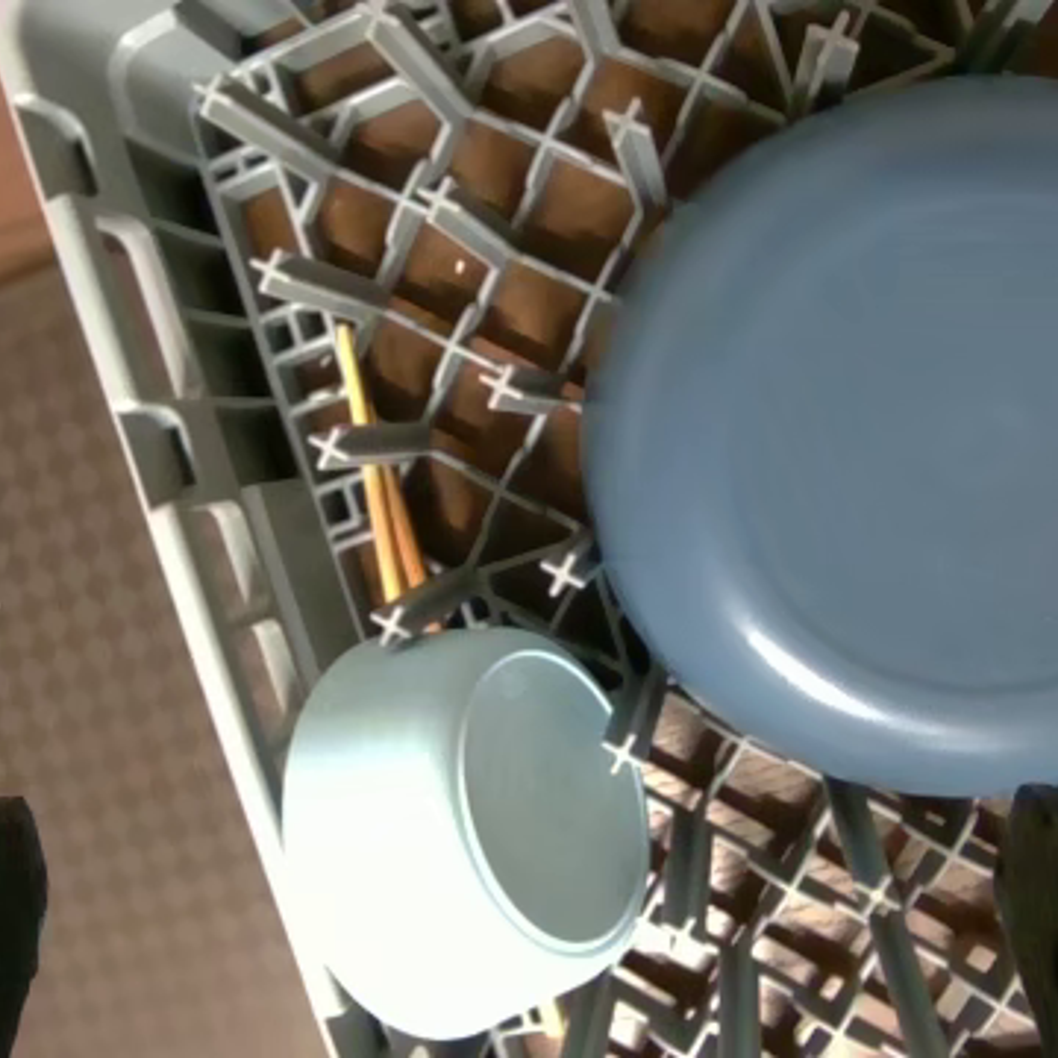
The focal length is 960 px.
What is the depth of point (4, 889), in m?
0.088
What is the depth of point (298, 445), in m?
0.353
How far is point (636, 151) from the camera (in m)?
0.259
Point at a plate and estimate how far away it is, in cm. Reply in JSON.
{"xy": [983, 398], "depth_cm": 22.4}
